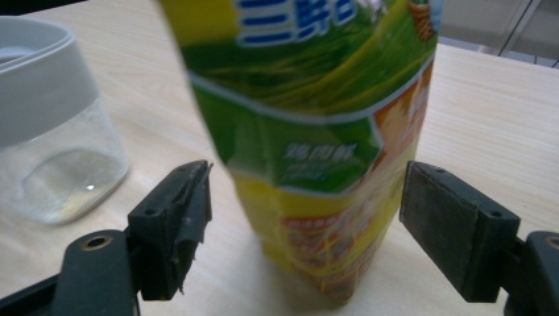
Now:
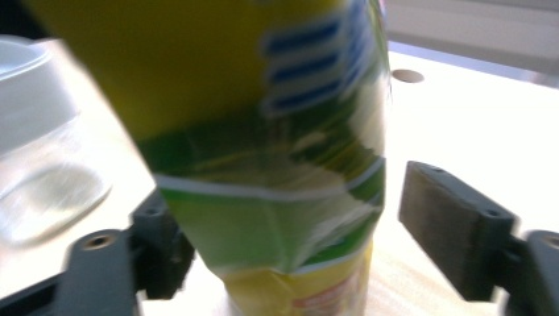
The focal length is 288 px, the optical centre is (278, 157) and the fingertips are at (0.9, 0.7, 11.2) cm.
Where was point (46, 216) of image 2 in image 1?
[70, 197]
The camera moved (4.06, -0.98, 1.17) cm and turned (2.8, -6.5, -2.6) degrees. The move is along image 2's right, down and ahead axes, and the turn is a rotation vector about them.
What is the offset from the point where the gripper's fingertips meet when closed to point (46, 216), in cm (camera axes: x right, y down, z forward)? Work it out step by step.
Same point in image 1: (70, 197)
Lens distortion: small
Corrected for the turn = (70, 197) rotated by (-2.8, 6.5, 2.6) degrees = (113, 200)
Shift in x = 113 - 46 = 67 px
Pixels from centre = 113 - 278 = -165 px
Depth = (focal length * move right - pixels from centre * move ahead) / shift = (288 * 4.06 - (-165) * 1.17) / 67 = (1169.28 - (-193.05)) / 67 = 1362.33 / 67 = 20.3 cm
Right of the camera: about -16.6 cm
Down from the camera: about 4.2 cm
From the fingertips = (right, down, depth) - fingertips = (-16.6, 4.2, 20.3) - (0.9, 0.7, 11.2) = (-17.5, 3.5, 9.1) cm
Between the fingers? no
